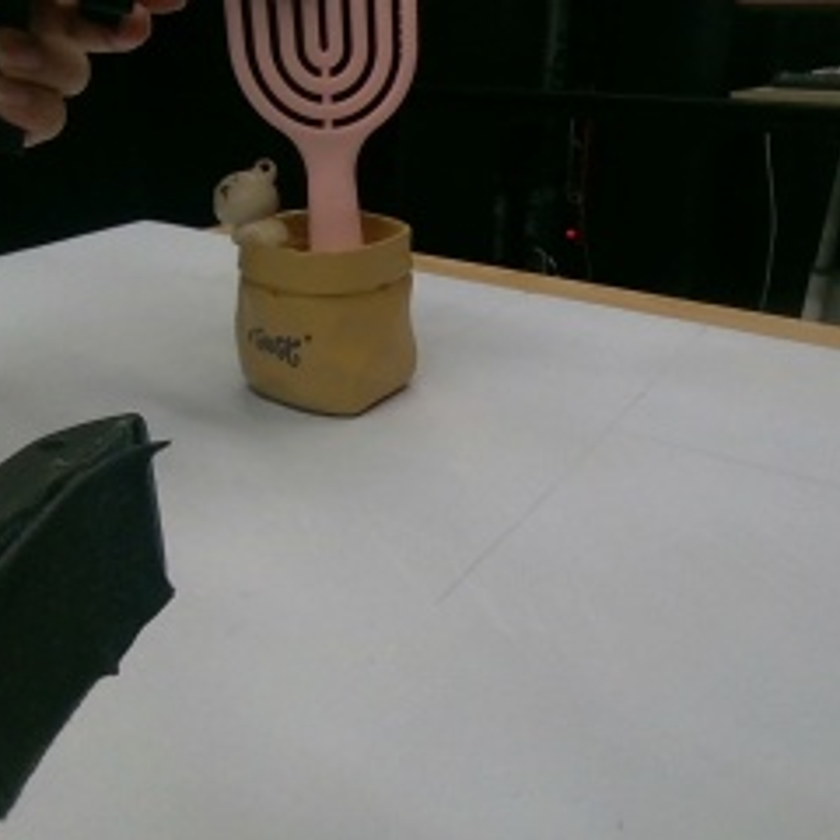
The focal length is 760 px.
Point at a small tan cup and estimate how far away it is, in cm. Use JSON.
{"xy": [327, 344], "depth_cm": 32.4}
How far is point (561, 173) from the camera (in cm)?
202.2
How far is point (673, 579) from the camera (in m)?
0.241
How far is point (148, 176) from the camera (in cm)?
118.0
